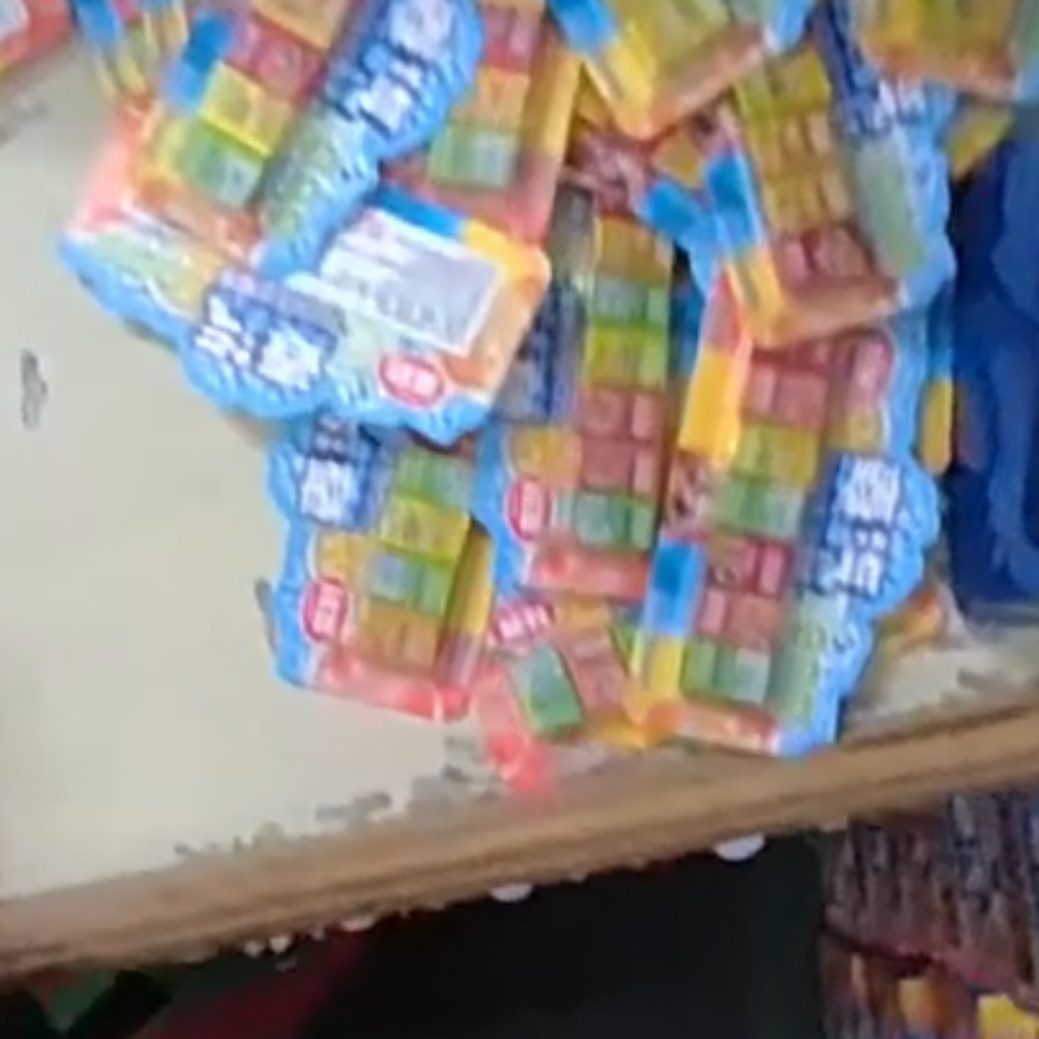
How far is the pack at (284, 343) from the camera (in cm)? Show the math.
Opposite edges: (73, 263), (540, 311)
Physical size ≈ 14.5 cm
Apparent size = √((540 − 73)² + (311 − 263)²) = 469 px
Focal length ≈ 1530 px
Distance from the camera = focal length × physical size ÷ apparent size = 1530 × 14.5 ÷ 469 = 47.3 cm
